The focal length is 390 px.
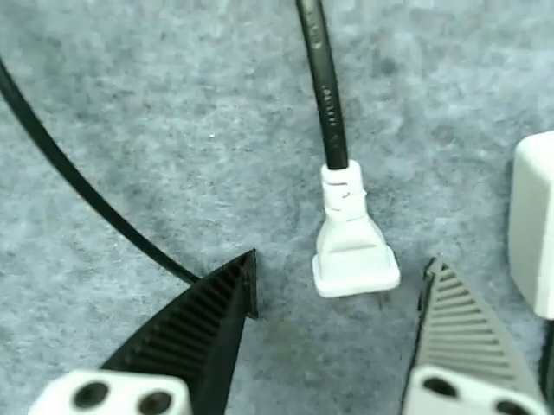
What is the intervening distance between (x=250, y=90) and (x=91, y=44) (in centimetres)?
3.9

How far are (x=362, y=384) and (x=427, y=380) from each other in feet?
0.28

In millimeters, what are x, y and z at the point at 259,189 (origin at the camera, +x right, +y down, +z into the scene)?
(-5, -5, 111)

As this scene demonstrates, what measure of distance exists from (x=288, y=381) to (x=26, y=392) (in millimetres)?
107

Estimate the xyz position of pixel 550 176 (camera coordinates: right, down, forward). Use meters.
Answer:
(0.060, -0.007, 0.086)

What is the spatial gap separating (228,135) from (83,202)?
4.8 centimetres

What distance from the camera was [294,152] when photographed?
10.5 centimetres

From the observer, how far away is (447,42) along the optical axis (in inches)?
3.58

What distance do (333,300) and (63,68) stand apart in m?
0.10

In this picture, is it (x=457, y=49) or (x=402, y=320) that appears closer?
(x=457, y=49)

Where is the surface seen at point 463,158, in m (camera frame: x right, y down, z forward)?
(0.050, -0.013, 0.104)

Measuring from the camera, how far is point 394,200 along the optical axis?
0.11 metres

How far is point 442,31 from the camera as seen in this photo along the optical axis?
90mm

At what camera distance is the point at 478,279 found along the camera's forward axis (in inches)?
4.89

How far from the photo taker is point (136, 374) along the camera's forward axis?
3.01 inches

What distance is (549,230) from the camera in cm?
9.1

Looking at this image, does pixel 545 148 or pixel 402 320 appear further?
pixel 402 320

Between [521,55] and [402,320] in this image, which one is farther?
[402,320]

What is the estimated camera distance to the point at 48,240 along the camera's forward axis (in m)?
0.12

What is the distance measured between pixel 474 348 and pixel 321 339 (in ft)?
0.22

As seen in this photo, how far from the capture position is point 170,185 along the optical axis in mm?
111
